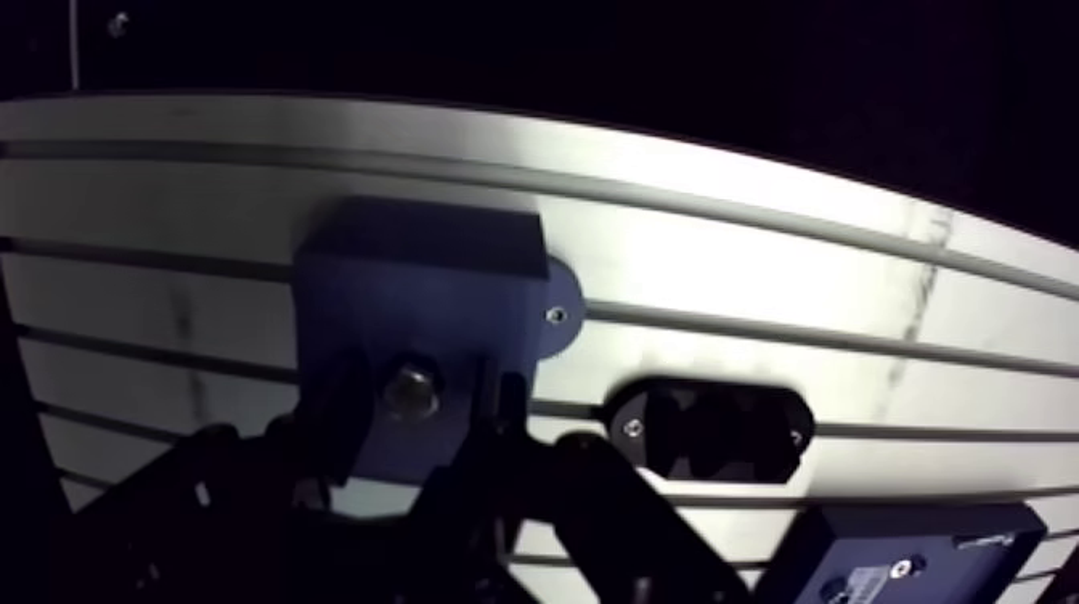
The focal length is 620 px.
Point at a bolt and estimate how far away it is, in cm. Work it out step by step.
Pixel: (410, 392)
Endpoints: (392, 376), (431, 414)
Apparent span = sqrt((431 - 392)^2 + (414 - 376)^2) = 54 px
Actual span ≈ 1.6 cm
Distance = focal length * actual span / apparent span = 620 * 1.6 / 54 = 18.4 cm
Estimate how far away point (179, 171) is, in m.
0.22
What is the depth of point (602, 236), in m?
0.24
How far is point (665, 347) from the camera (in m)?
0.26
